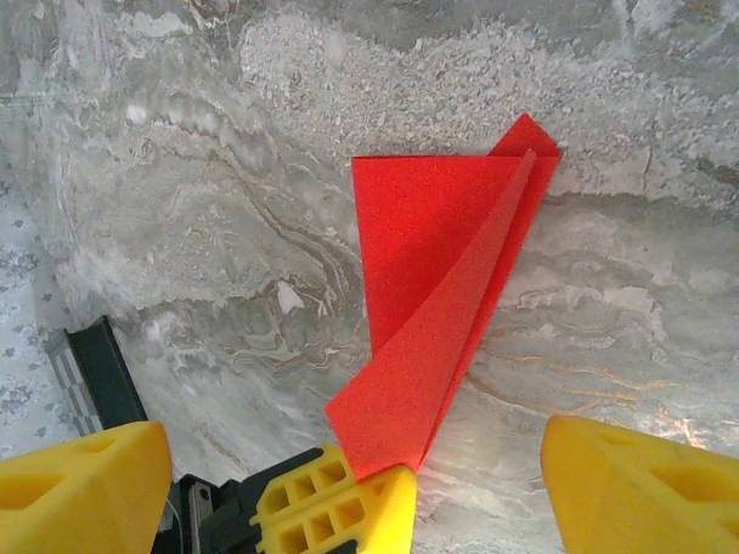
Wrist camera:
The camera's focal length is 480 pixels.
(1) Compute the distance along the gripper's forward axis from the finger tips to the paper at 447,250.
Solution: The paper at 447,250: 0.085 metres.
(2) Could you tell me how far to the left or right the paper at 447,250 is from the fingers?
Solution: 0.033 metres right, roughly.
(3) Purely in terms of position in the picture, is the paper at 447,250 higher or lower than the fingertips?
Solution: In the picture, the paper at 447,250 appears higher than the fingertips.
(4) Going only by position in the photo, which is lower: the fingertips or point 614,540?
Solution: In the photo, point 614,540 appears lower than the fingertips.
